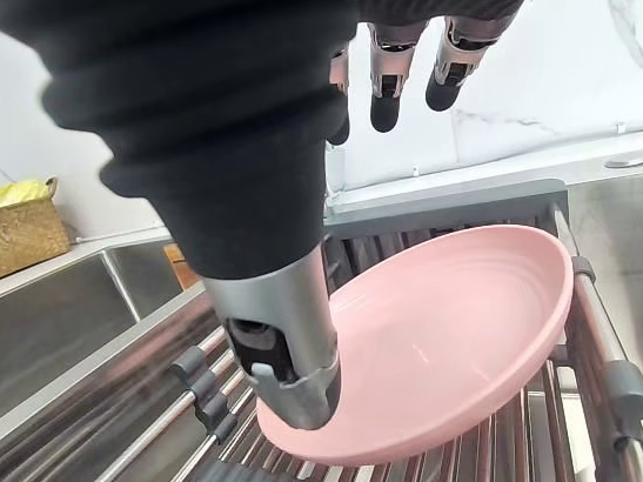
Estimate depth: the point at 162,118. In cm, please. No need to be exact.
4
Estimate depth: the point at 71,446. In cm, please. No need to be exact.
18
Estimate depth: the point at 104,292. In cm, please. No need to be exact.
58
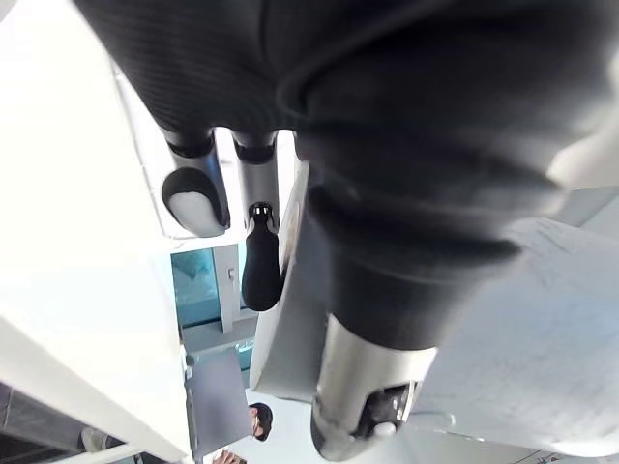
Estimate depth: the cup wall at 543,337. In cm, please. No need to be exact.
10
Estimate depth: the point at 458,403. In cm, please. No need to be exact.
11
Estimate depth: the point at 420,254. In cm, please. No need to be exact.
6
